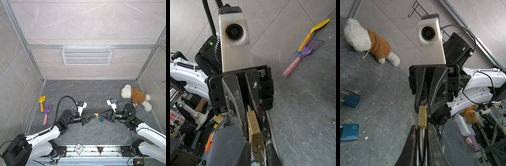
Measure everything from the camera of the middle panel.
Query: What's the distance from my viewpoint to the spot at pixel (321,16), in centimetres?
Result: 65.3
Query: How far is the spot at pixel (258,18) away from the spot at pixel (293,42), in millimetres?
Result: 245
